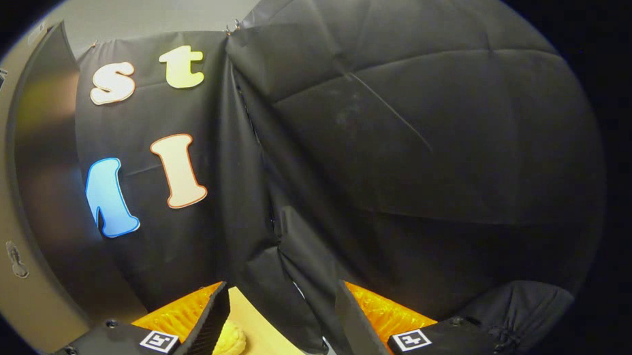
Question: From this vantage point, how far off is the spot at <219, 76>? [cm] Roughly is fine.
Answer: Approximately 85 cm.

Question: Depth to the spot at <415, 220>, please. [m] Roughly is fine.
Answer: Approximately 0.45 m.

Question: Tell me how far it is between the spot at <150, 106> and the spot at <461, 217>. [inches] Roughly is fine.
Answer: roughly 41 in

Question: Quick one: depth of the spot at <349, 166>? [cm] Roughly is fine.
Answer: Its depth is about 55 cm.

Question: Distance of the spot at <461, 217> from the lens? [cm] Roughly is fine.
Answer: Maybe 37 cm.

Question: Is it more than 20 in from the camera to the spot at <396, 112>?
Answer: No.

